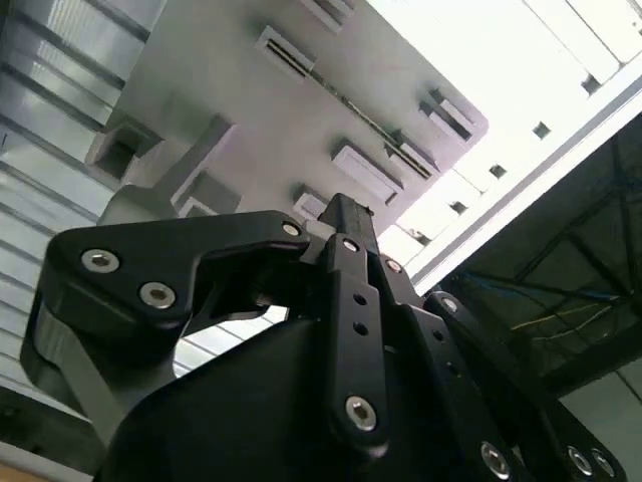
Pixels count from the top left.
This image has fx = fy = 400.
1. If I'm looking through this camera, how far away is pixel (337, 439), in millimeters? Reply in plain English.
It's about 59 mm away.
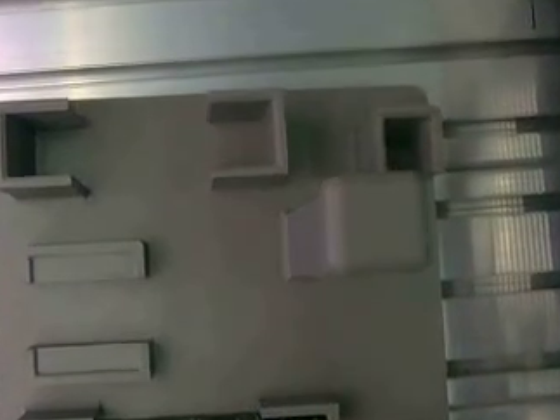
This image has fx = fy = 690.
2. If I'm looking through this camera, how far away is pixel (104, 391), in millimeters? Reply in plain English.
It's about 316 mm away.
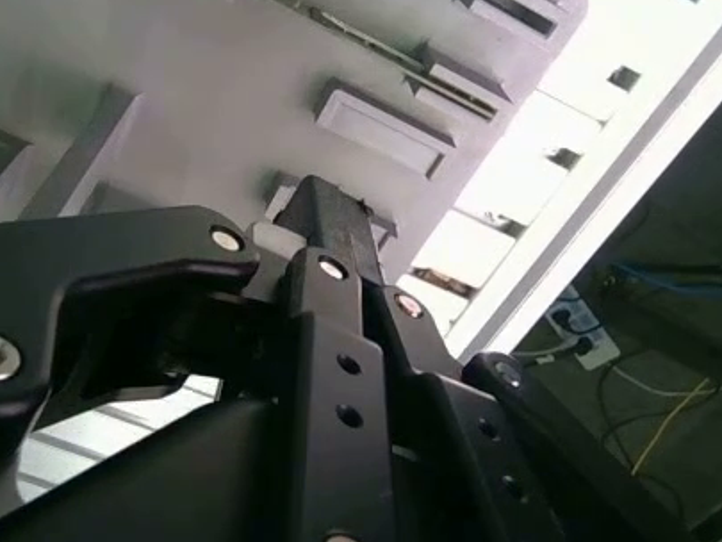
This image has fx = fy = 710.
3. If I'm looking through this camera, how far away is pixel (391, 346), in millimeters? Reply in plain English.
It's about 121 mm away.
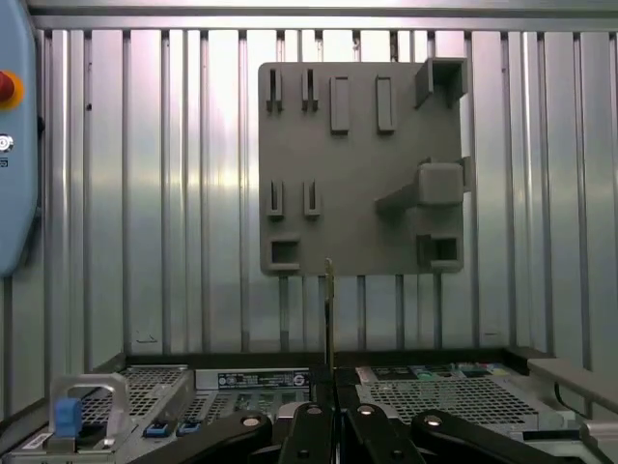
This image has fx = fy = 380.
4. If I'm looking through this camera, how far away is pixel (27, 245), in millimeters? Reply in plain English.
It's about 371 mm away.
